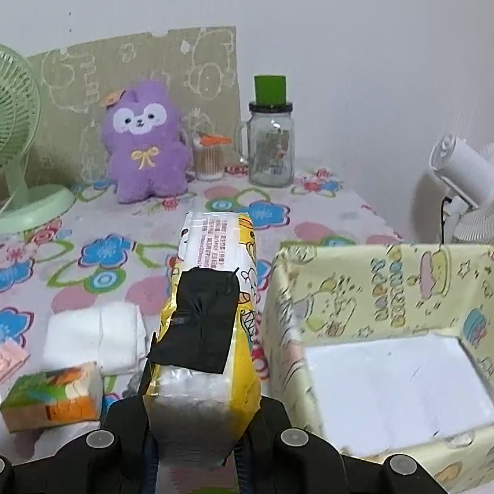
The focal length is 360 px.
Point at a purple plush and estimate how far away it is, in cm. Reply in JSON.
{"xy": [150, 159], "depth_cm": 54.1}
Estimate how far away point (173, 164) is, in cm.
55.4
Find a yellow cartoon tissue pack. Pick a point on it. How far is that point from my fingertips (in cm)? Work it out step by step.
Where the fingertips would meet: at (197, 379), depth ≈ 12.9 cm
Yellow cartoon tissue pack: at (198, 413), depth ≈ 7.5 cm
Ahead = object depth − fingertip depth = 7.5 − 12.9 = -5.4 cm
Right of the fingertips ≈ 0.0 cm
Down from the fingertips ≈ -0.7 cm
Distance = √(ahead² + right² + down²) = √((-5.4)² + 0.0² + (-0.7)²) = 5.4 cm
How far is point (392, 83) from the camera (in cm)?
59.0
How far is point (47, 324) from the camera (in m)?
0.31
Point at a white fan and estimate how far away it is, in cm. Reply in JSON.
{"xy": [475, 208], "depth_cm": 57.1}
